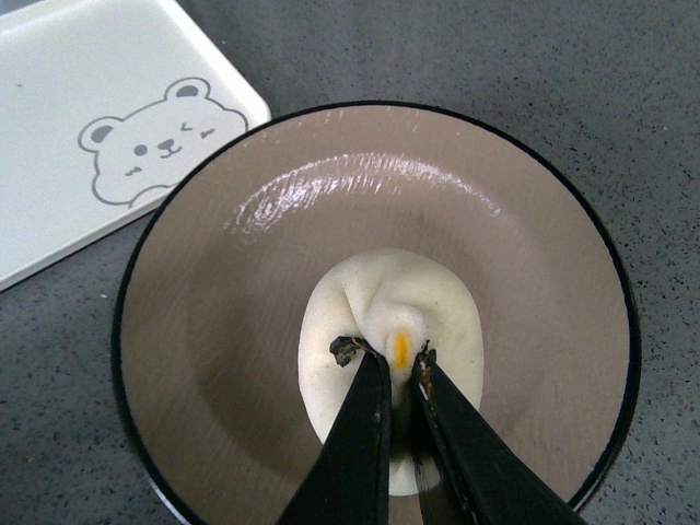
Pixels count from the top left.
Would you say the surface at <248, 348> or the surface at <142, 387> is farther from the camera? surface at <248, 348>
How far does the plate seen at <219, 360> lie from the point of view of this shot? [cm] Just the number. 19.7
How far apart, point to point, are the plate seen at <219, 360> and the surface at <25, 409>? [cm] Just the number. 11.2
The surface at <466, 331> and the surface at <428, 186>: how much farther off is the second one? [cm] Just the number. 13.0
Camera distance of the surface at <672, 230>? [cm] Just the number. 25.0
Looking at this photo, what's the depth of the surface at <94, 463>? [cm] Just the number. 20.6
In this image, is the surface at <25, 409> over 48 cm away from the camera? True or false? False.
